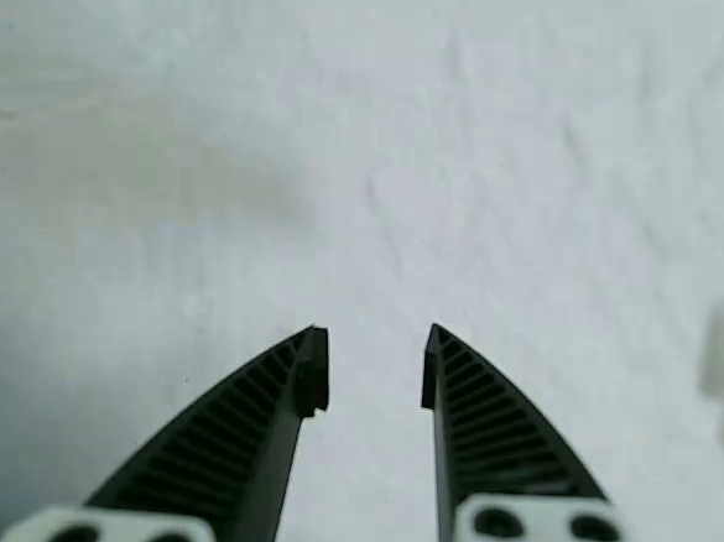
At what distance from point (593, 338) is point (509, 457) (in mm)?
97

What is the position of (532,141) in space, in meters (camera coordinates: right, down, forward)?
(0.048, -0.036, 0.157)

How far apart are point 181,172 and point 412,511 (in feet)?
0.439

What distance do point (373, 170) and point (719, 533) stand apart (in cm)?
17.1

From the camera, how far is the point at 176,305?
0.172 meters

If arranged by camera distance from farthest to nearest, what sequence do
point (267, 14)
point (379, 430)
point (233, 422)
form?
point (379, 430)
point (267, 14)
point (233, 422)

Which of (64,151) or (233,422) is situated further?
(64,151)

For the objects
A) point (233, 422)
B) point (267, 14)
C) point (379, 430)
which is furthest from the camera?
point (379, 430)

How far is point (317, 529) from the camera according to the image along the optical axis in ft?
0.635

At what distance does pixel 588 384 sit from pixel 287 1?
0.144 metres

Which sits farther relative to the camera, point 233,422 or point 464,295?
point 464,295

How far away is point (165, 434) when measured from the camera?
0.094 metres

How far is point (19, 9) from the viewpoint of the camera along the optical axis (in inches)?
5.91

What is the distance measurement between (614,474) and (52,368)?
0.609 feet

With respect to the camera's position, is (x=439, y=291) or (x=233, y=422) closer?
(x=233, y=422)

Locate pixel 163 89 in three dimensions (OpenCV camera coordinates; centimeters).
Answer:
(-5.5, -5.1, 15.5)

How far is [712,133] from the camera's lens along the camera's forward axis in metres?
0.156

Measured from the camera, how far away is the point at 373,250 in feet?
0.546

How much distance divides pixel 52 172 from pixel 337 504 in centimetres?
13.8

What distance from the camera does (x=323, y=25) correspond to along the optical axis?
15.0 cm

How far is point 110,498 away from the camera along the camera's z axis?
8.0 centimetres

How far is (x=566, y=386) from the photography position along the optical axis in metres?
0.178

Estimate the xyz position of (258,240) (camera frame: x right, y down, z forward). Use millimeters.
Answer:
(-31, -9, 166)
